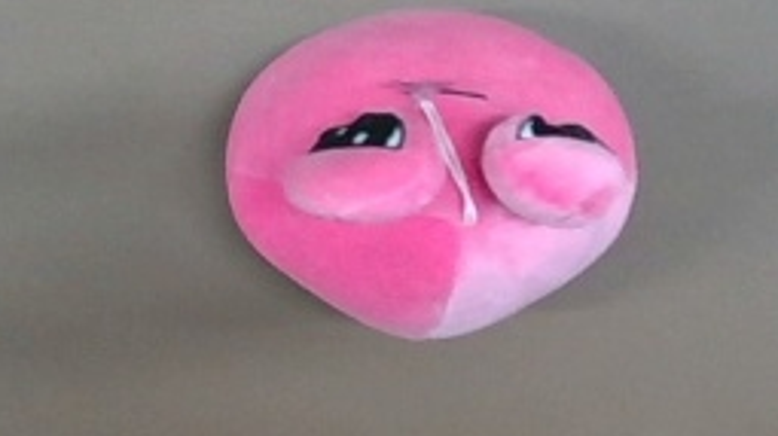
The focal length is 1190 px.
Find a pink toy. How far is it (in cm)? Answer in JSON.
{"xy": [431, 166], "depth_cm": 43.3}
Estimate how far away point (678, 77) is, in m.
0.60
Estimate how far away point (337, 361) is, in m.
0.66
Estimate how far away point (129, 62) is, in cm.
62.7
